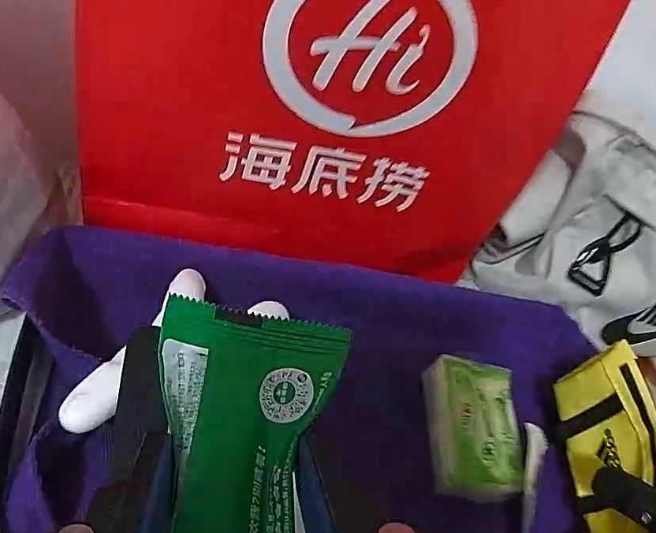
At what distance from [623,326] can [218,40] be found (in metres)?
0.340

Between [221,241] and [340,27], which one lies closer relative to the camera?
[340,27]

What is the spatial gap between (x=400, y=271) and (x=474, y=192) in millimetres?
66

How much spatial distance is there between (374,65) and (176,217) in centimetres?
12.0

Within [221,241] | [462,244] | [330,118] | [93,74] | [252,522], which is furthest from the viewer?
[462,244]

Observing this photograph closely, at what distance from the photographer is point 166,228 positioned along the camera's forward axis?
0.233 m

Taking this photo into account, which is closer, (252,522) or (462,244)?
(252,522)

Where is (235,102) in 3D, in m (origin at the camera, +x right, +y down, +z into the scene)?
(-0.035, -0.067, 0.187)

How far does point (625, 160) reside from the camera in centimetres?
26.3

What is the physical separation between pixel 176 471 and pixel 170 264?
0.140m

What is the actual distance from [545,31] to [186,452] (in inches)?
8.20

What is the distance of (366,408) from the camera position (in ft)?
0.807

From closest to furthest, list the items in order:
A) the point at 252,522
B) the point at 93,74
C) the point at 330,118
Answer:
the point at 252,522, the point at 93,74, the point at 330,118

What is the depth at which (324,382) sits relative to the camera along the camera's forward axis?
0.404 feet

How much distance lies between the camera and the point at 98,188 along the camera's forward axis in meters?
0.214

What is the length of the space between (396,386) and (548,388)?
4.55 inches

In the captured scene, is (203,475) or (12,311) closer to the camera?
(203,475)

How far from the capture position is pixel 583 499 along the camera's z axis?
0.745 ft

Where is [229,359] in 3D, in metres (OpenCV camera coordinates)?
(-0.025, 0.024, 0.123)

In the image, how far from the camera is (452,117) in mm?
206

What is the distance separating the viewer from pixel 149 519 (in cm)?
7.8

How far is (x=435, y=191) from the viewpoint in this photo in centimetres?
23.9

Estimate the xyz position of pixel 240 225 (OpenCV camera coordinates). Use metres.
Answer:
(-0.043, -0.021, 0.239)
